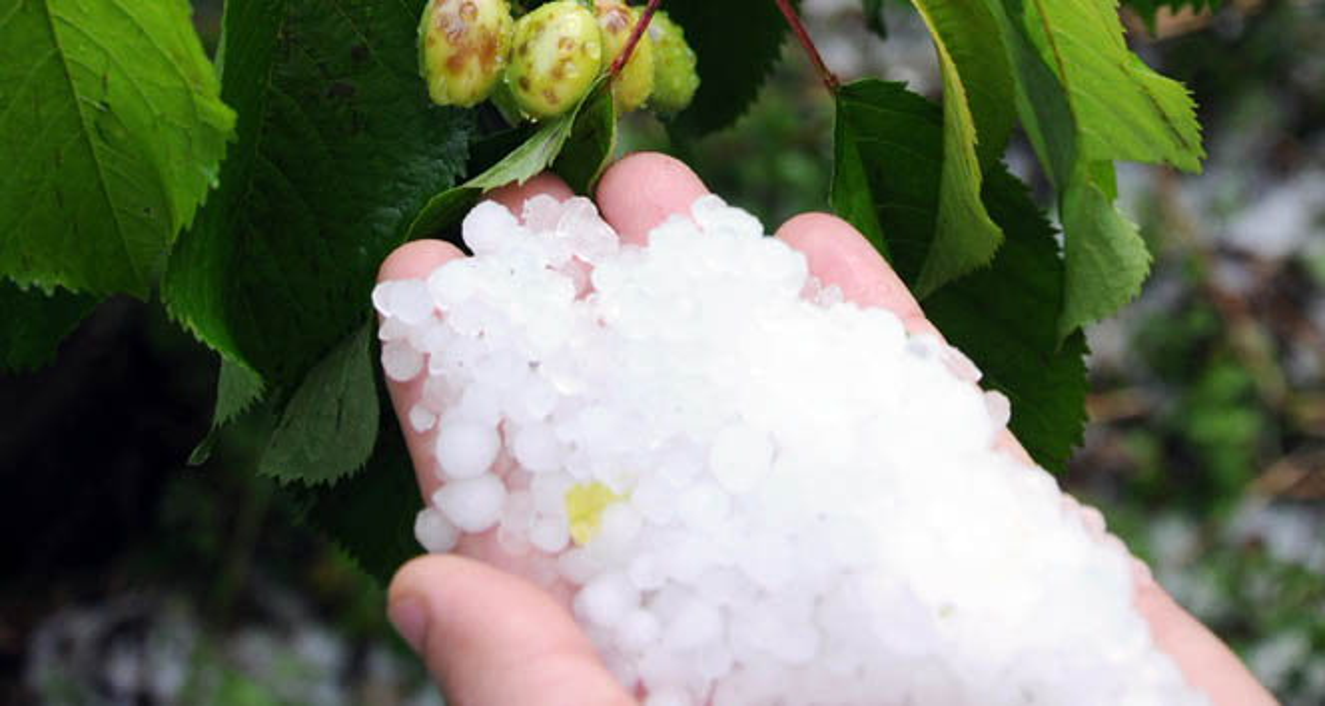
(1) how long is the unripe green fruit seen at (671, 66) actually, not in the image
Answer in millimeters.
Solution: 19 millimeters
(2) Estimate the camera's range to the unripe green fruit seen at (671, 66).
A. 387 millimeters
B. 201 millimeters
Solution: A
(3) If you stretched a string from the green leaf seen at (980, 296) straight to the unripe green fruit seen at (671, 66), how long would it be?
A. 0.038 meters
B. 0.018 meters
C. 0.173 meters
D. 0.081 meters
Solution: D
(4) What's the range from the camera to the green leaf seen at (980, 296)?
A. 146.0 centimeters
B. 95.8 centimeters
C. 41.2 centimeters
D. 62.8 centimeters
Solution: C
